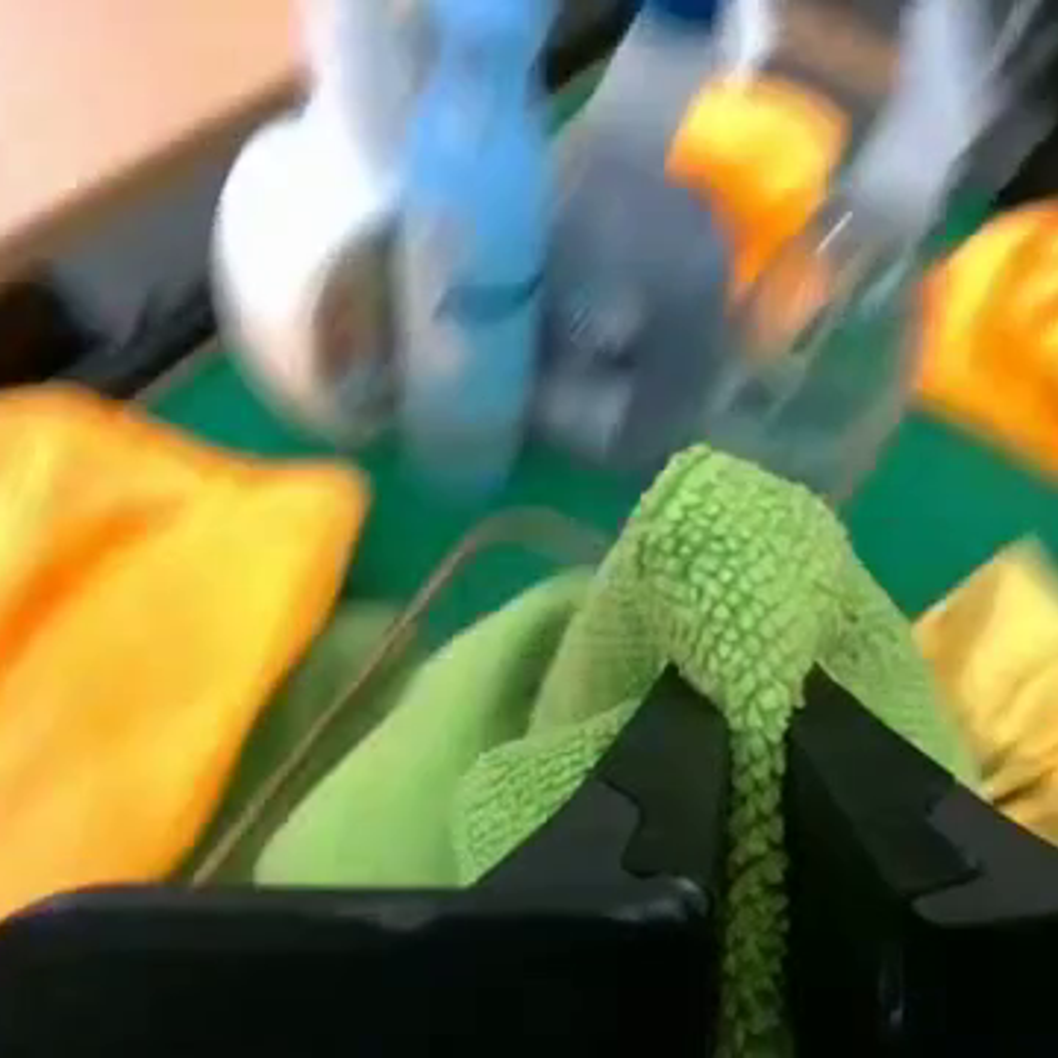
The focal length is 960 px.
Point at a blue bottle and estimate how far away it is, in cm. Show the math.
Location: (471, 251)
Edge pixels: (398, 245), (542, 247)
Span in pixels = sqrt((542 - 398)**2 + (247 - 245)**2) = 144 px
Actual span ~ 5.5 cm
Distance from the camera = focal length * actual span / span in pixels = 960 * 5.5 / 144 = 36.7 cm
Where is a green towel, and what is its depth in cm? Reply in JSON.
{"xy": [730, 592], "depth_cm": 9.4}
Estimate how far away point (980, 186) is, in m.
0.710
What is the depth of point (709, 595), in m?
0.094
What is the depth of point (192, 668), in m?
0.279
